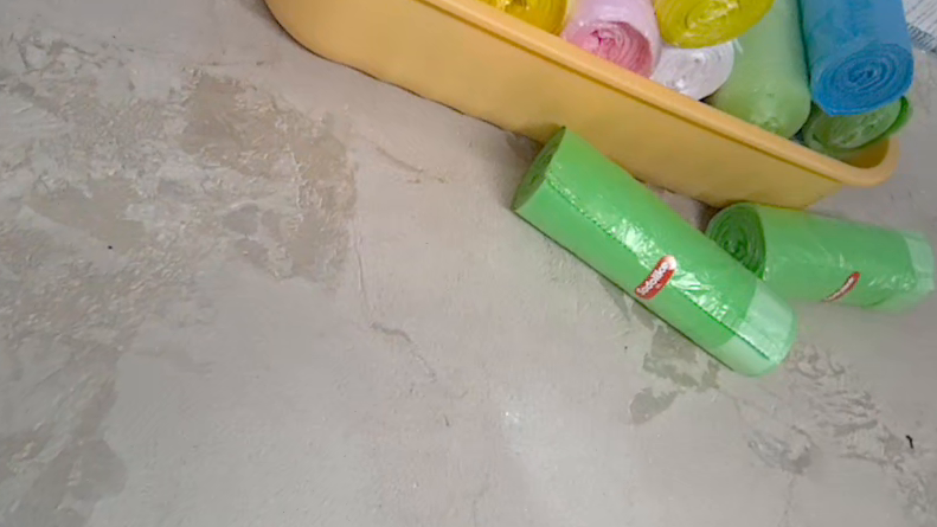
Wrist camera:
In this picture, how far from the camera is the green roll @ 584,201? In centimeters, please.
34.5 cm
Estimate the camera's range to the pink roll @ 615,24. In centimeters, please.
31.2 cm
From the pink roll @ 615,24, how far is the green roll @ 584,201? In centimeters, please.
6.8 cm
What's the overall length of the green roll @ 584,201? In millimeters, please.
146 mm
